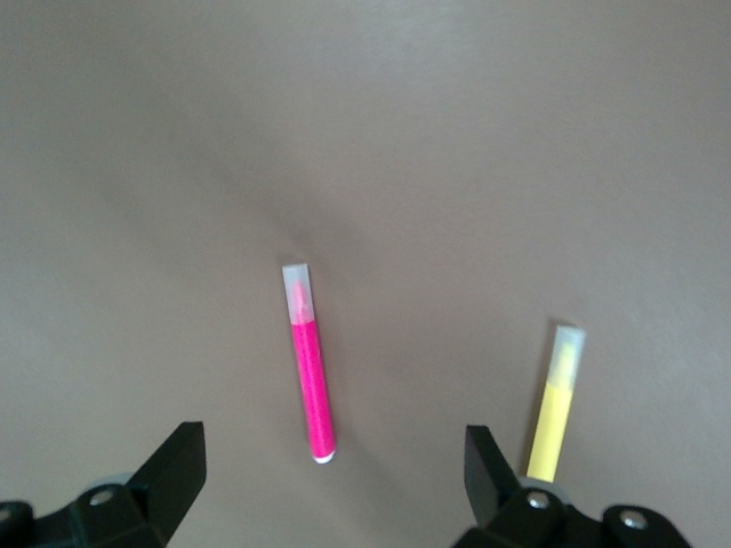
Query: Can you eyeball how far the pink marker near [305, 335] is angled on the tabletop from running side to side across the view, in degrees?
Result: 82 degrees.
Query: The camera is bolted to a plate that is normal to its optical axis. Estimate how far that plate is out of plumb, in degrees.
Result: 75 degrees.
